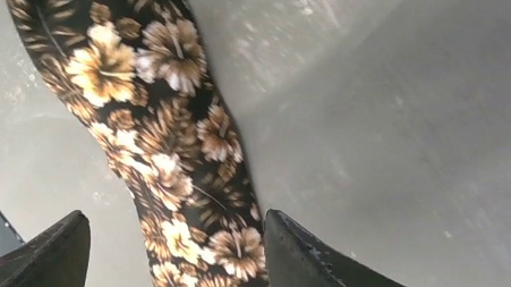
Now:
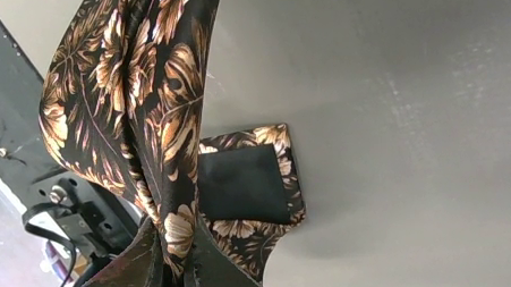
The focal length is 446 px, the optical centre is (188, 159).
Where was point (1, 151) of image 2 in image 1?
out of view
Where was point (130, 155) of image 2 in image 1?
out of view
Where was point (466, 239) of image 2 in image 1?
out of view
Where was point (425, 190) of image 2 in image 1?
out of view
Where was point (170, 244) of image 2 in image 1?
moved
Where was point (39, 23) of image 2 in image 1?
out of view
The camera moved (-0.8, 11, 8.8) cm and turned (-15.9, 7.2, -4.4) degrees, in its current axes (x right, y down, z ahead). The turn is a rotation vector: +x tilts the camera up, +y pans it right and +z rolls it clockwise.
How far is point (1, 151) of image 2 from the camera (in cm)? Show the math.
Match in image 1: out of view, so can't triangulate
Estimated depth ≈ 32.3 cm
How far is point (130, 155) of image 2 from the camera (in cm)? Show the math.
Match in image 1: out of view, so can't triangulate
Estimated depth ≈ 11.2 cm
